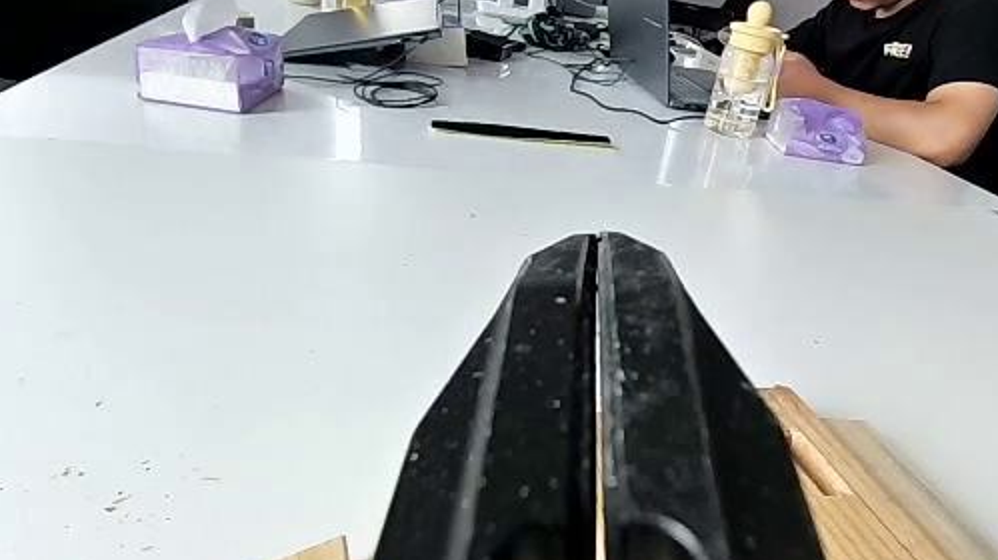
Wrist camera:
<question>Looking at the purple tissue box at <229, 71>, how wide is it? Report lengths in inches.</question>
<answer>2.8 inches</answer>
